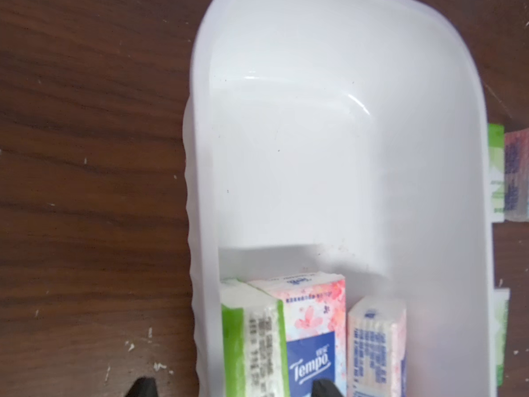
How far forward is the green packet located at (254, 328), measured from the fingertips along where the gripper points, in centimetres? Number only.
2.3

